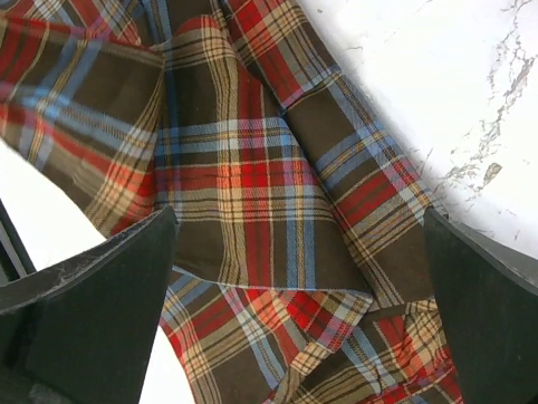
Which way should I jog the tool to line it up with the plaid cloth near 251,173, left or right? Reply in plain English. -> With the gripper as reference, the plaid cloth near 251,173 sits to the left.
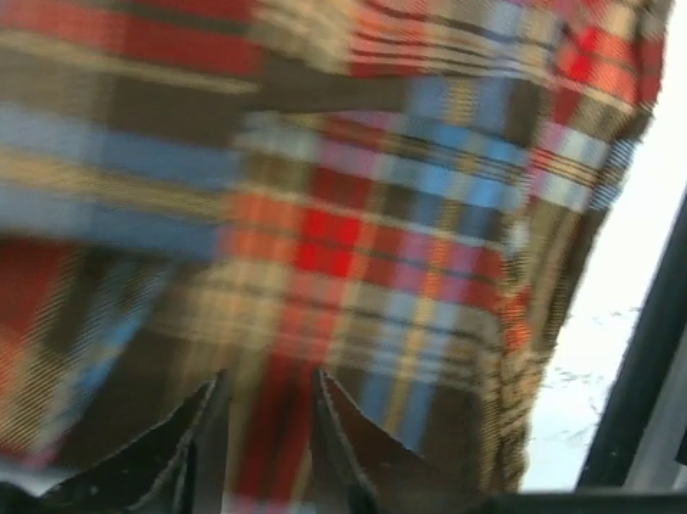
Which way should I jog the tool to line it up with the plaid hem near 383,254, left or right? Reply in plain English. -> With the gripper as reference, the plaid hem near 383,254 sits to the right.
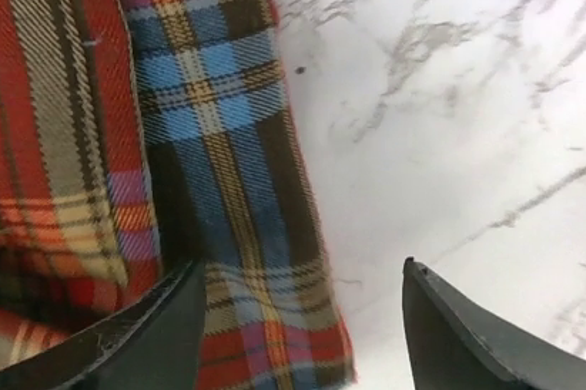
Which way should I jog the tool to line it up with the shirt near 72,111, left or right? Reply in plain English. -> With the gripper as reference, the shirt near 72,111 sits to the left.
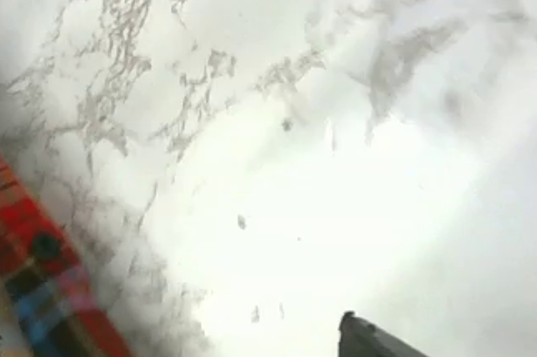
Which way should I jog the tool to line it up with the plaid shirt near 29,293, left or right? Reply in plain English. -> With the gripper as reference, the plaid shirt near 29,293 sits to the left.
